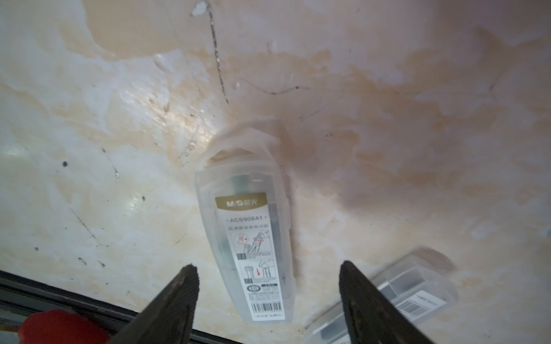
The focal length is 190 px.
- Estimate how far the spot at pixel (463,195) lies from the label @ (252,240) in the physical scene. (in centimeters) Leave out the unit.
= 12.1
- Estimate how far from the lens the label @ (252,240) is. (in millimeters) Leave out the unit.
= 103
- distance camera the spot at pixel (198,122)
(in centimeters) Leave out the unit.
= 9.3
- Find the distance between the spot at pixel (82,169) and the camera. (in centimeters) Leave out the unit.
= 10.8
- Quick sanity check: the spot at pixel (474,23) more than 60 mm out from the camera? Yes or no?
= Yes
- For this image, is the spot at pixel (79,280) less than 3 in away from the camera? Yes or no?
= No
